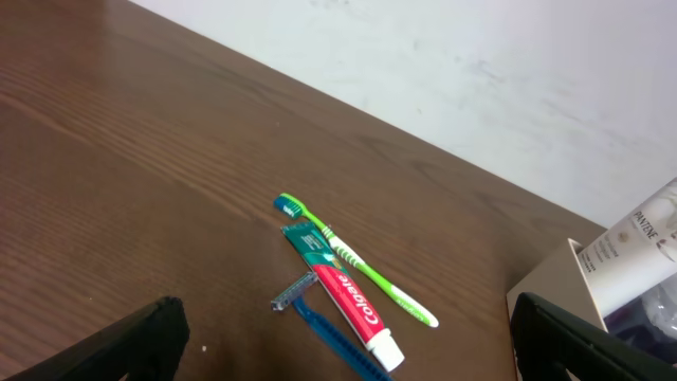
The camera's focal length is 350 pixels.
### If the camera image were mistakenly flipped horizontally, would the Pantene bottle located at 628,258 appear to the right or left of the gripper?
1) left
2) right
1) left

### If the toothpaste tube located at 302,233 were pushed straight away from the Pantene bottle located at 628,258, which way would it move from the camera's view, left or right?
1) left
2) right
1) left

